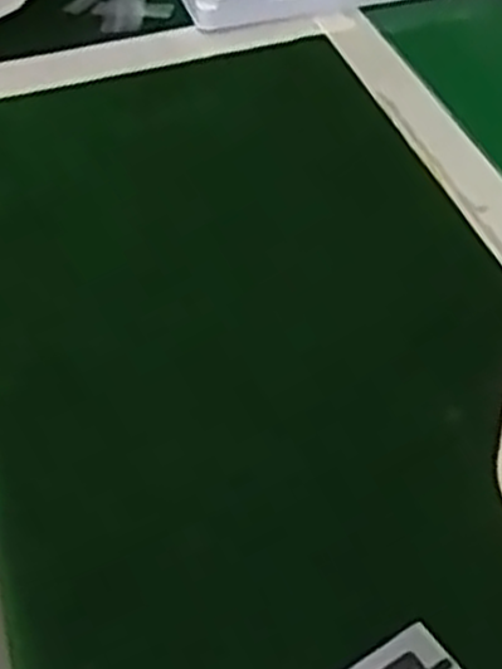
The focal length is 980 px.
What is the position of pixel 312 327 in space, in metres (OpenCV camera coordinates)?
(0.034, -0.004, 0.544)

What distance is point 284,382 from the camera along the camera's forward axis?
515mm

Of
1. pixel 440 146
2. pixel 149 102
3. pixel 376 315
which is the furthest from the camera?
pixel 149 102

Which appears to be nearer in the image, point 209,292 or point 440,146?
point 209,292

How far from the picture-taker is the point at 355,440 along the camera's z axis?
48.3cm

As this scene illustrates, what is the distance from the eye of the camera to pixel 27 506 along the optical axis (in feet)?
1.554

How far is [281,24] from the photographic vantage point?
0.773m

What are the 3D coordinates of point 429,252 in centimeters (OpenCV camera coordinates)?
(10.2, -4.7, 55.8)

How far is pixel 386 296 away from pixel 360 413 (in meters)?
0.085

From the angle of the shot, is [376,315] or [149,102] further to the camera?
[149,102]

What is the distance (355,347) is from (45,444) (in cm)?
16.8

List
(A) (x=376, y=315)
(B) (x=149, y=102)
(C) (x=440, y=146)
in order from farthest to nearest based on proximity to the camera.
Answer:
(B) (x=149, y=102), (C) (x=440, y=146), (A) (x=376, y=315)

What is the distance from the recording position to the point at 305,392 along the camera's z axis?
50.9 cm

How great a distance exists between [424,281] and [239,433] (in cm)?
14.1

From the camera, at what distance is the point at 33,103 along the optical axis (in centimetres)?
73.2

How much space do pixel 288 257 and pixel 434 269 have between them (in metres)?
0.086

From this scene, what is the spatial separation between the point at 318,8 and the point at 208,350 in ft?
1.215

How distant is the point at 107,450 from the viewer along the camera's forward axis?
0.493 m

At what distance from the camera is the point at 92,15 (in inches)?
31.57

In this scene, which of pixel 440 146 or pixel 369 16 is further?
pixel 369 16

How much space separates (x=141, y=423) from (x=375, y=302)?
14.5 cm

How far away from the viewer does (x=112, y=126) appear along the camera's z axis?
70.9 centimetres

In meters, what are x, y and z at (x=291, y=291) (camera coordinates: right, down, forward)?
(0.023, -0.025, 0.562)
